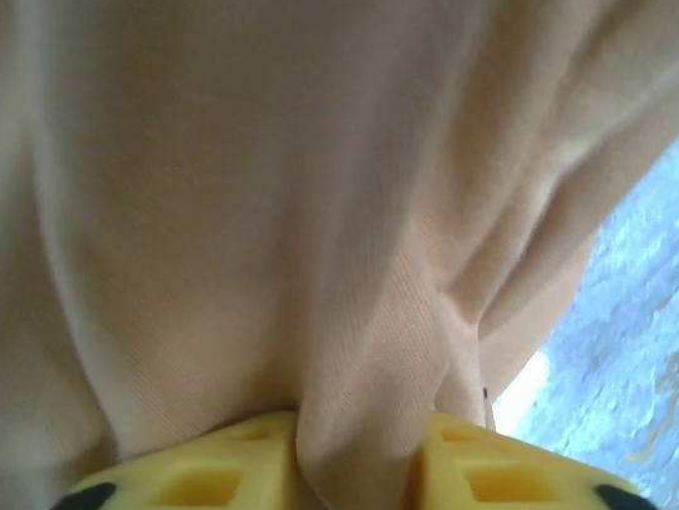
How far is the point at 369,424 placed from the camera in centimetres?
7.0

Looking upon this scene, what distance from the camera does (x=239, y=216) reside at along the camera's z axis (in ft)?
0.239

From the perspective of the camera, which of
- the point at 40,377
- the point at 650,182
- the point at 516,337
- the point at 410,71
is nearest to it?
the point at 410,71

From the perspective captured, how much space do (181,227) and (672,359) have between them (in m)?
0.170

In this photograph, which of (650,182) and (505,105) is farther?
(650,182)

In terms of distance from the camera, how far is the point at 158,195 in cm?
7.0

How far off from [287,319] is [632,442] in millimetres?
140

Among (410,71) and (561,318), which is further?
(561,318)

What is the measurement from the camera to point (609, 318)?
164mm

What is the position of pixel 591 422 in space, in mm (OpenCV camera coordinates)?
(81, 54, 155)

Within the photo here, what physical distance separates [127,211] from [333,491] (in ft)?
0.166

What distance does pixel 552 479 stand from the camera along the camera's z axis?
0.065m

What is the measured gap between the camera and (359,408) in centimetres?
6.9

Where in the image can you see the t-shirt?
(317, 205)

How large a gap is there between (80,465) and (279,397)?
0.126ft

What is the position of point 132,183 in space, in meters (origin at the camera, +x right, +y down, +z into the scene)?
(-0.029, -0.010, 0.069)

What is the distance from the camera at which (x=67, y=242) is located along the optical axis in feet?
0.234

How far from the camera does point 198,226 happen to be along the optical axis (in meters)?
0.072
